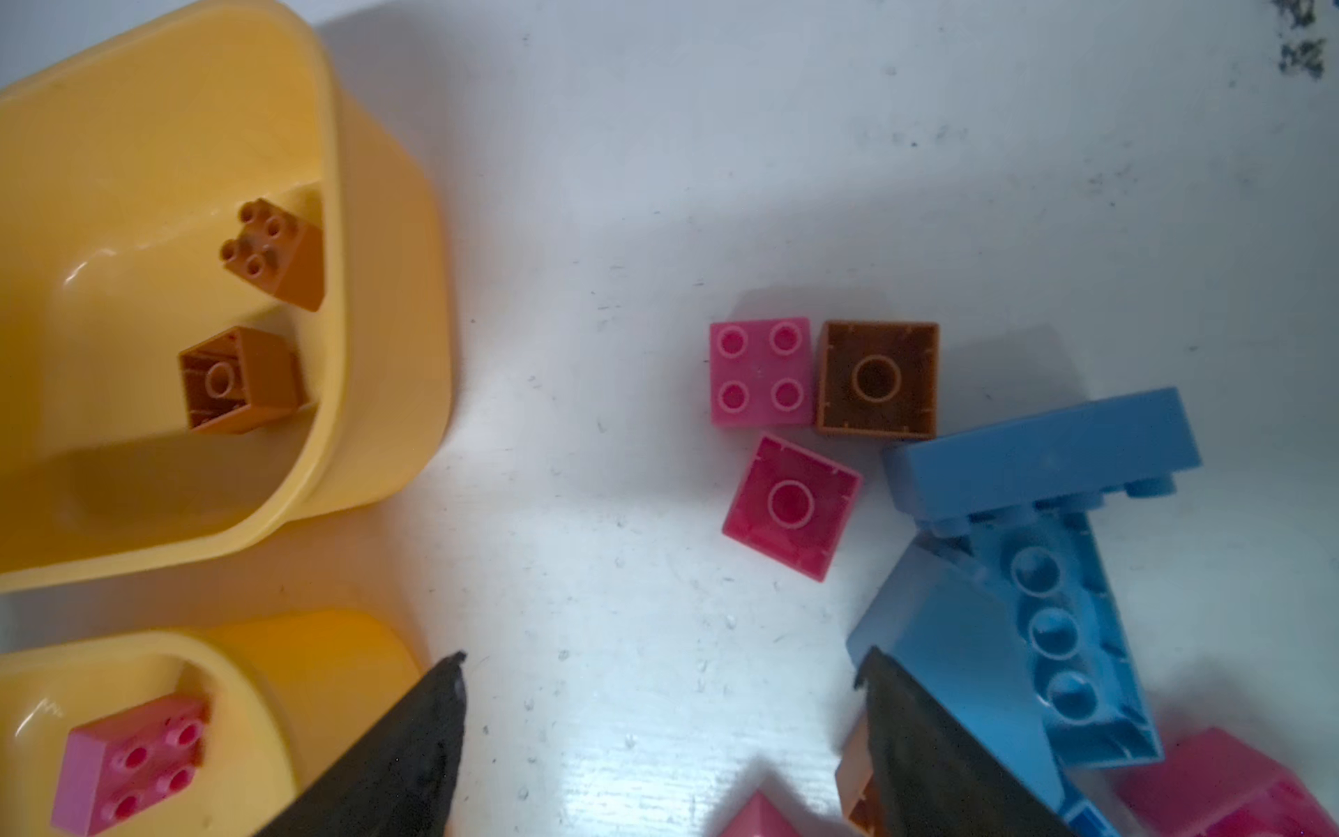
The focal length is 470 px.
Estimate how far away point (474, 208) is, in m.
0.20
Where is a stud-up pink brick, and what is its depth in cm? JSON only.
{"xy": [759, 370], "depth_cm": 14.9}
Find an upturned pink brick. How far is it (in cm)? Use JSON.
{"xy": [791, 505], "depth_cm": 14.2}
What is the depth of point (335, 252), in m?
0.13
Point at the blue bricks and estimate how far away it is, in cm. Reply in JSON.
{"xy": [1042, 629], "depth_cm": 13.5}
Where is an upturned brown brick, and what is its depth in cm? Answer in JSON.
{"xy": [876, 377], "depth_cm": 14.4}
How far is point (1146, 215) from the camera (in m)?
0.15
